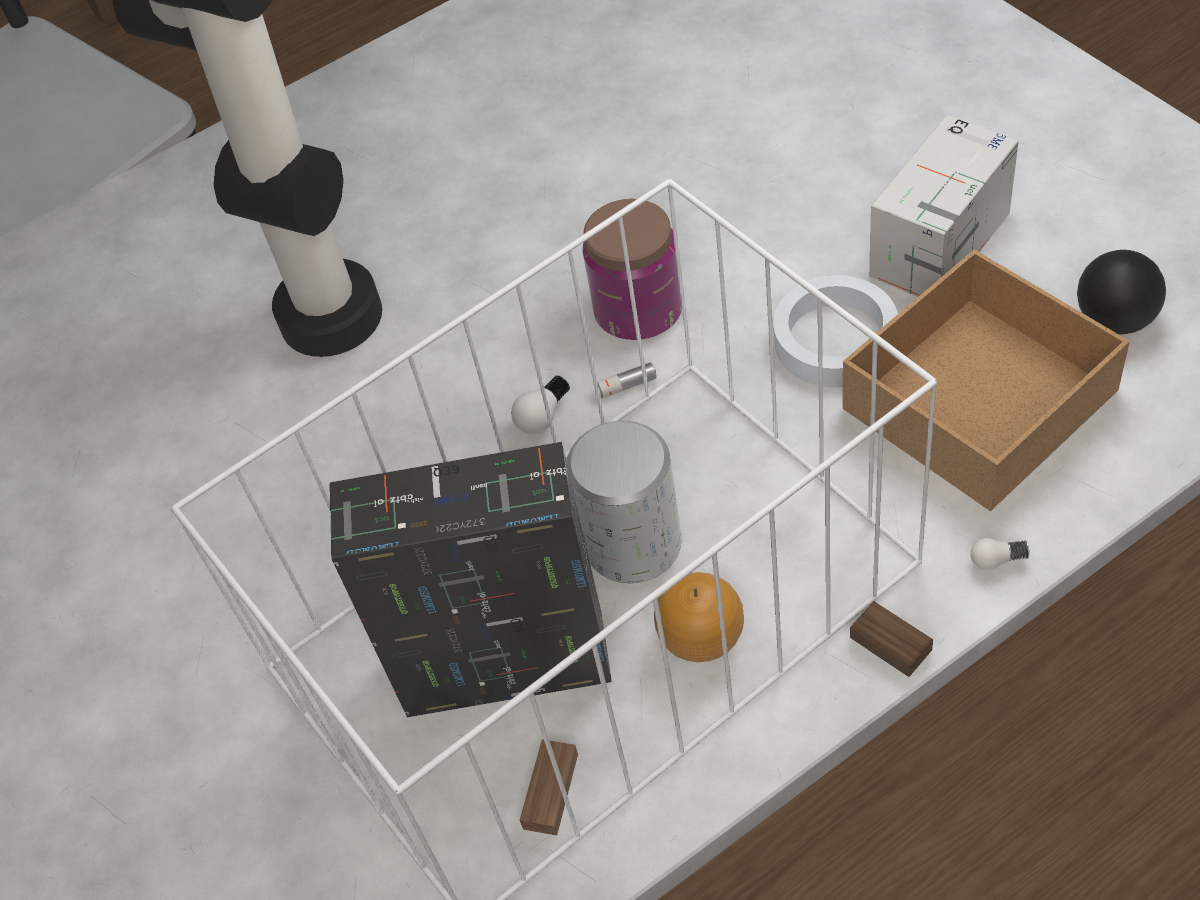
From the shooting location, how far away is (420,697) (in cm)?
108.6

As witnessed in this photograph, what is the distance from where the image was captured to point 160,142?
83.05 inches

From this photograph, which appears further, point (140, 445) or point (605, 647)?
point (140, 445)

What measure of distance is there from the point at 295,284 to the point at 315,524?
0.207 metres

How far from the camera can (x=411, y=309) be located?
1.348 m

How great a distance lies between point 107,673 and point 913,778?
3.587 ft

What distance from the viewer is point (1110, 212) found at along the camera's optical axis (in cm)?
131.7

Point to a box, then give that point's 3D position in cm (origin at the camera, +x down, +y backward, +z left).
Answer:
(941, 205), at (-19.5, -122.9, -27.2)

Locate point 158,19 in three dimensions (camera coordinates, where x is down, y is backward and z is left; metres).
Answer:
(-0.331, -1.188, 0.340)

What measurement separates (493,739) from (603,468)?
0.677 feet

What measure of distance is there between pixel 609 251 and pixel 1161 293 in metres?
0.430

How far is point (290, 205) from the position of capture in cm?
118.2

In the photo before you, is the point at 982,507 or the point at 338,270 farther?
the point at 338,270

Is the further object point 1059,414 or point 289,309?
point 289,309

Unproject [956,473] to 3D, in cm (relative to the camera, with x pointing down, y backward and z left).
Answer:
(1.8, -115.4, -26.7)

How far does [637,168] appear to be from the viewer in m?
1.420

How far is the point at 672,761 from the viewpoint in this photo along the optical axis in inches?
41.56

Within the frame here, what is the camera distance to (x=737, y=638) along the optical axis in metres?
1.081
